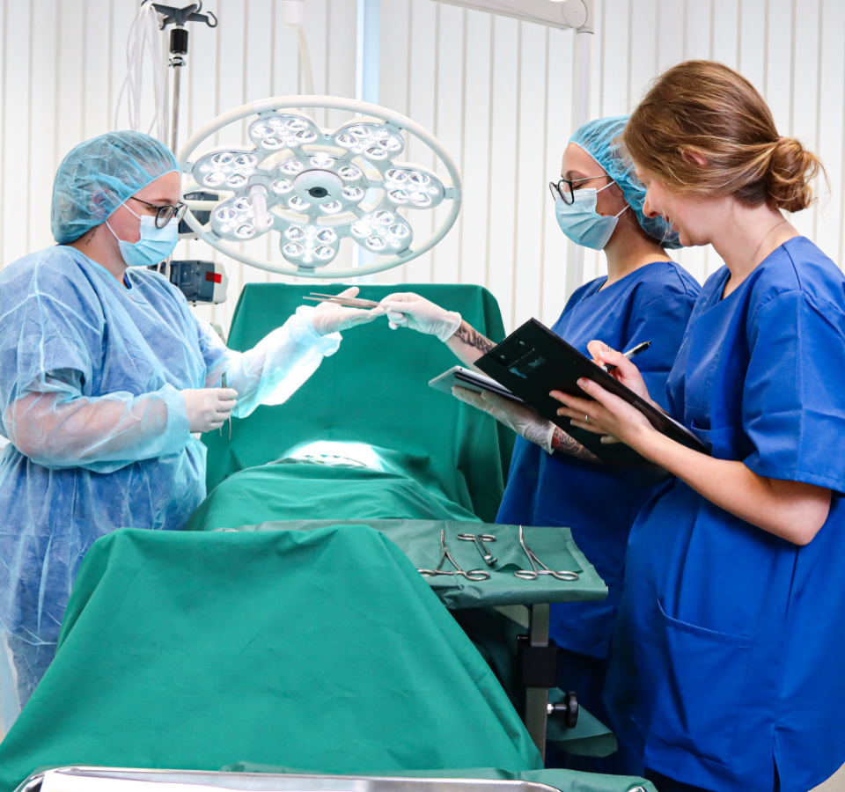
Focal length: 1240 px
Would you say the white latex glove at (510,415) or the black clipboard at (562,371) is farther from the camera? The white latex glove
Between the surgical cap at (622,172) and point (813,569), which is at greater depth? The surgical cap at (622,172)
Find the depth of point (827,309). About 1.50 m
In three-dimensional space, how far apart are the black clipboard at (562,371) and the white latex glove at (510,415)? About 0.34 m
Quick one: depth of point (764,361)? About 1.52 m
